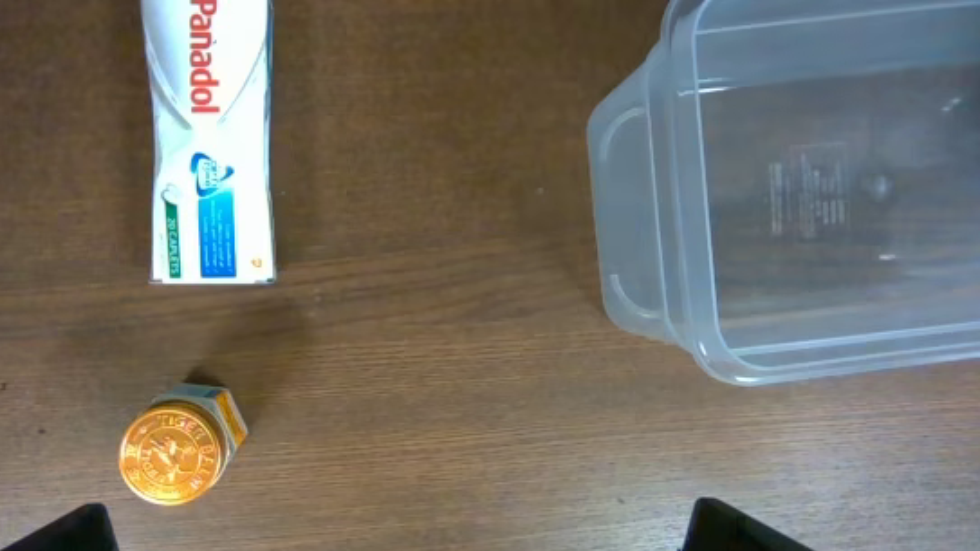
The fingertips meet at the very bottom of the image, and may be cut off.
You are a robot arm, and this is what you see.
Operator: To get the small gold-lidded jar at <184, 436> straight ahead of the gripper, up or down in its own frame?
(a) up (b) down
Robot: b
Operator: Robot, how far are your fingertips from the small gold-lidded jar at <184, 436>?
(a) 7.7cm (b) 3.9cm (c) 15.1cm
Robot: c
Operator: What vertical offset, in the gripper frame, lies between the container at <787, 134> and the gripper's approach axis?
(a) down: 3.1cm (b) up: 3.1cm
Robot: b
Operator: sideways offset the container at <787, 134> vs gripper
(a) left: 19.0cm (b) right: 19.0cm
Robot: b
